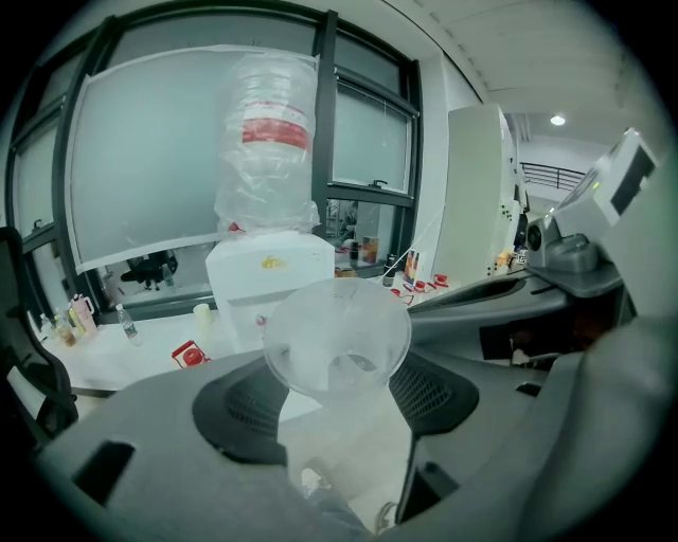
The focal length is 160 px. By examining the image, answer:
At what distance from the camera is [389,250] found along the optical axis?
62.86 inches

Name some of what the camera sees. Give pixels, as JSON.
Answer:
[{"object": "clear plastic cup", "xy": [337, 340]}]

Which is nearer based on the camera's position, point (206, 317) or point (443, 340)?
point (443, 340)

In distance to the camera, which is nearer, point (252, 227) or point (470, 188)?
point (252, 227)

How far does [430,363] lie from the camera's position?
0.058m

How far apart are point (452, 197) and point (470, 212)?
176 millimetres

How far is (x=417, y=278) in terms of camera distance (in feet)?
3.928

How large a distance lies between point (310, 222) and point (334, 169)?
659mm

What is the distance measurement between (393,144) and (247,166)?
49.82 inches

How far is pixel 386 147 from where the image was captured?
1.031 meters

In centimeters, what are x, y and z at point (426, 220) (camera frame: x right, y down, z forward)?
(72.3, -40.2, 121.4)

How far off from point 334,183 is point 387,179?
1.640ft

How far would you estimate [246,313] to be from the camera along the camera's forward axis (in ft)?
1.156

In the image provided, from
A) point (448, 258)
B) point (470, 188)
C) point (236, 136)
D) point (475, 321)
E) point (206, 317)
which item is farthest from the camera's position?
point (448, 258)

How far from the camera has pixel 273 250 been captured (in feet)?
1.069

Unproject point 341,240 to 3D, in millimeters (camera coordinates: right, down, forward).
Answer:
(17, -268, 1518)

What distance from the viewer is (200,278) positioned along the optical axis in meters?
0.865

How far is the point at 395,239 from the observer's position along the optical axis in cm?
150.5
